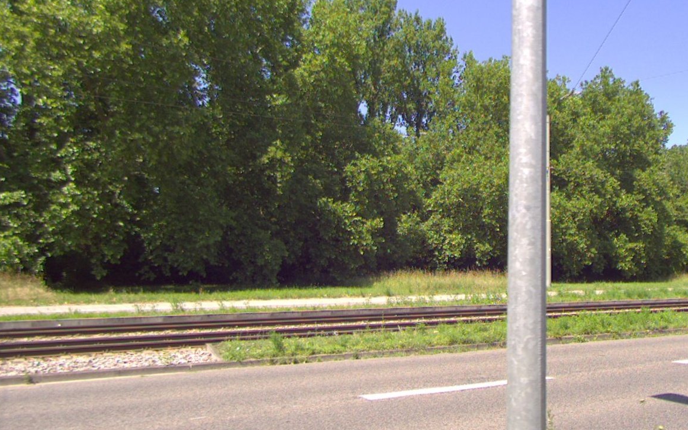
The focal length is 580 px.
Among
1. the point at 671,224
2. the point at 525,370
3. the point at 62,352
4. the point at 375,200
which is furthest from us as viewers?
the point at 671,224

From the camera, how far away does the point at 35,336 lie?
11491 millimetres

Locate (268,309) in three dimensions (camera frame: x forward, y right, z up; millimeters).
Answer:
(17552, -2210, -2710)

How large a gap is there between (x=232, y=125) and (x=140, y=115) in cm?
1169

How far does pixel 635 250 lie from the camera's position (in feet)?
185

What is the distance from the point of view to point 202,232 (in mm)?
27238

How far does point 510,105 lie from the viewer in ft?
7.84

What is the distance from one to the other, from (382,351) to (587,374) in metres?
3.78

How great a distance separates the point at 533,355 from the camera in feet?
31.8

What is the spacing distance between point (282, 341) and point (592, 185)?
1941 inches

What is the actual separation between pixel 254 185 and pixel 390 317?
788 inches

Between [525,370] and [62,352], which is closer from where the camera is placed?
[525,370]

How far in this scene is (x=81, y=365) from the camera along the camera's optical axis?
878 cm

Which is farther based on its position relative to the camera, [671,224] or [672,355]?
[671,224]

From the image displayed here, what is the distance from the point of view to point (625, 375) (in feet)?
24.7

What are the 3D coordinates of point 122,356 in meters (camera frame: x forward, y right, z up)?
(9.51, -3.48, -2.16)

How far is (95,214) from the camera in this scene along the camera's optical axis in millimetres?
26786

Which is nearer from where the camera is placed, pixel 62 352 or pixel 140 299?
pixel 62 352

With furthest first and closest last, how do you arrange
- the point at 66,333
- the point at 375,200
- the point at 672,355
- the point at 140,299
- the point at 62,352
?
the point at 375,200 > the point at 140,299 > the point at 66,333 > the point at 62,352 > the point at 672,355

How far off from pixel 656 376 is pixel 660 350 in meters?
2.91

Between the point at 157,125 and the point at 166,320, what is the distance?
38.9ft

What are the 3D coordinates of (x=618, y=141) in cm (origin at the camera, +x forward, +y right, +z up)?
(5563, 2705, 700)

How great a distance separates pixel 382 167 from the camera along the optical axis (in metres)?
38.0
